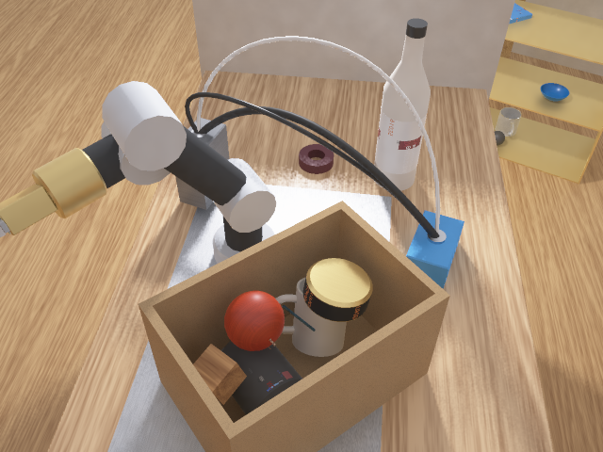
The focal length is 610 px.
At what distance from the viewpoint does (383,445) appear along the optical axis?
762mm

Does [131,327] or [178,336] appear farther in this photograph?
[131,327]

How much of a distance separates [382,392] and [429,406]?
7.7 cm

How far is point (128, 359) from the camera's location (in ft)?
2.774

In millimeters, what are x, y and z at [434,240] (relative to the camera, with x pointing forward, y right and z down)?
(936, 204, 22)

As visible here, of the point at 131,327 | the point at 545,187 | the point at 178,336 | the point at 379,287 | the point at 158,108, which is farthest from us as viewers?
the point at 545,187

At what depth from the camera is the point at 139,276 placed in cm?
95.0

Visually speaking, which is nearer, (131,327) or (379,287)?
(379,287)

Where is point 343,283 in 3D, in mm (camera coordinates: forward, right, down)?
(761, 52, 72)

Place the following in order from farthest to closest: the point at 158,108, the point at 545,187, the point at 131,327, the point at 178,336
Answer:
the point at 545,187 → the point at 131,327 → the point at 178,336 → the point at 158,108

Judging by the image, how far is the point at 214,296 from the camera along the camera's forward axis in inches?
29.89

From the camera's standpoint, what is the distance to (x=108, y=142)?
77.8 centimetres

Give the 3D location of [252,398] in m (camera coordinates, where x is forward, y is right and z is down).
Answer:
(0.728, -0.059, 0.205)

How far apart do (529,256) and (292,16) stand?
1193 mm

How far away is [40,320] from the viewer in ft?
5.926

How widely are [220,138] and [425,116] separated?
1.116 ft

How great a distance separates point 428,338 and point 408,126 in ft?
1.262

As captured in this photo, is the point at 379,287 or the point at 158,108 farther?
the point at 379,287

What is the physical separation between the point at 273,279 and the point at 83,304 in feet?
3.990

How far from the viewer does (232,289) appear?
77.4 centimetres

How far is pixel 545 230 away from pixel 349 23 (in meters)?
1.192

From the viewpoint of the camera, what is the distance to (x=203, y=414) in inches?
25.52

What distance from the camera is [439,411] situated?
79.6cm
